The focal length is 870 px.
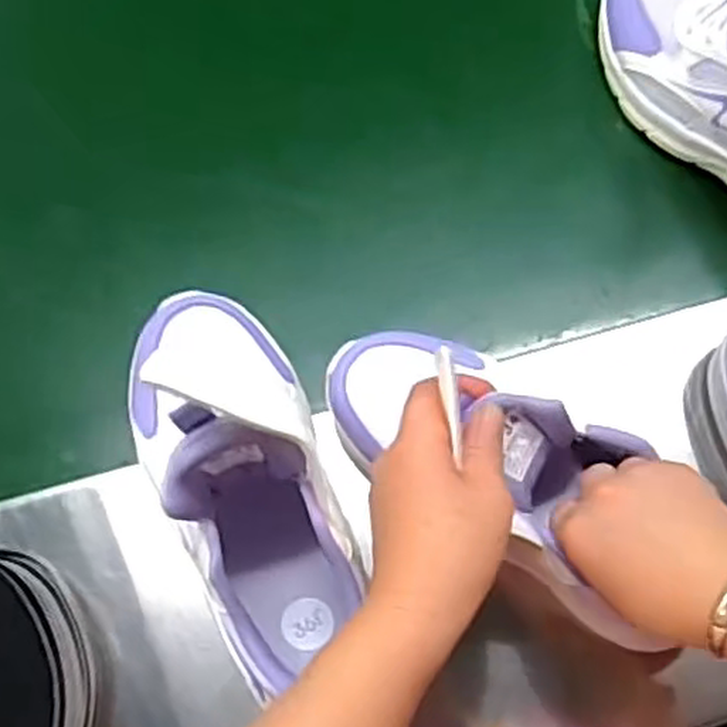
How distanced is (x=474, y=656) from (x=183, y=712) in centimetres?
19.8

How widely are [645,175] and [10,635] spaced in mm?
469

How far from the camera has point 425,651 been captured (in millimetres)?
323

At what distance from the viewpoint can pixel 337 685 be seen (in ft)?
1.024

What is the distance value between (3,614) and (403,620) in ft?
0.704

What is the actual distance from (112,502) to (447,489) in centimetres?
22.6

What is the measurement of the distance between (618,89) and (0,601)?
0.476m

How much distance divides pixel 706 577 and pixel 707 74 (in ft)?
1.100

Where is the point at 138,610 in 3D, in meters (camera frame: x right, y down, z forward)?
(-0.123, 0.140, 0.488)

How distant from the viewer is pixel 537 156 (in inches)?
23.55

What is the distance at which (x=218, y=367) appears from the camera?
44.2 cm

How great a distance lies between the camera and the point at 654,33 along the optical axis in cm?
55.5

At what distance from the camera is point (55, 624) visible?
0.435m

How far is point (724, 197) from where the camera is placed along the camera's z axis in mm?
576

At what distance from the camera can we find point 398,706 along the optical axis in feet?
1.036

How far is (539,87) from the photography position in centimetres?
60.3

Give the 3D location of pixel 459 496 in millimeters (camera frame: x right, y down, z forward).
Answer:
(40, 56, 347)

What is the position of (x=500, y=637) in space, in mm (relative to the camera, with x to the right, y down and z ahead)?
(97, 192, 577)
